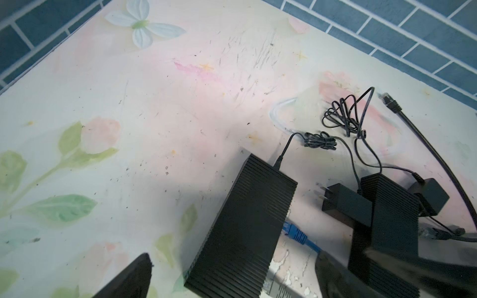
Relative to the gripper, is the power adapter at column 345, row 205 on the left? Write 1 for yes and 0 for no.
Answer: 0
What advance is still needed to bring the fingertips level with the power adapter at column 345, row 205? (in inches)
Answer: 3.9
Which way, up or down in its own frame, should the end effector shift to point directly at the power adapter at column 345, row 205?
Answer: down
